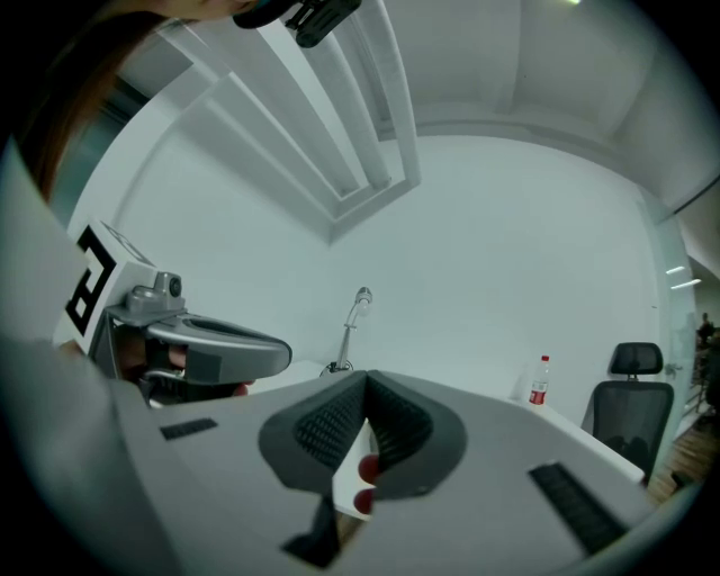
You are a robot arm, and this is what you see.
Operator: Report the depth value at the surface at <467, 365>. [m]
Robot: Maybe 0.629 meters.
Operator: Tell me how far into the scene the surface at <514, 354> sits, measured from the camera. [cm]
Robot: I'd estimate 55.9 centimeters.
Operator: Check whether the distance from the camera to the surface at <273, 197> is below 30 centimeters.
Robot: no
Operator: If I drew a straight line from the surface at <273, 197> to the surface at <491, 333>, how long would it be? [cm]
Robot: Best guess: 111.8 centimeters.
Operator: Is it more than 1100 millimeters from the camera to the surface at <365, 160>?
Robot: no
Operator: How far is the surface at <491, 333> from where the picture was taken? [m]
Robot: The depth is 0.619 meters.
